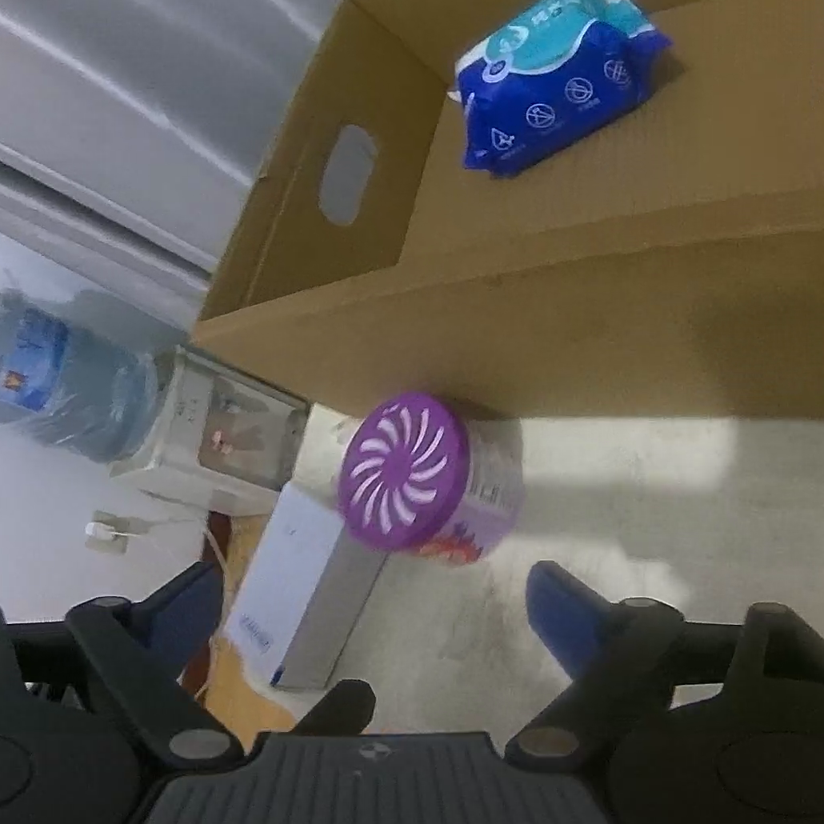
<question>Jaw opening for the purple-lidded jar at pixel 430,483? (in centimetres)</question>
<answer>7.7</answer>
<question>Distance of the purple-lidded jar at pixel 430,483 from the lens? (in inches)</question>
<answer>8.7</answer>
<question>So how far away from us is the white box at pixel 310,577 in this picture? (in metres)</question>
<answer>0.278</answer>
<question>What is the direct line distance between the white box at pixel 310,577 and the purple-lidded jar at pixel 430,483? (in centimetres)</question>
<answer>9.2</answer>
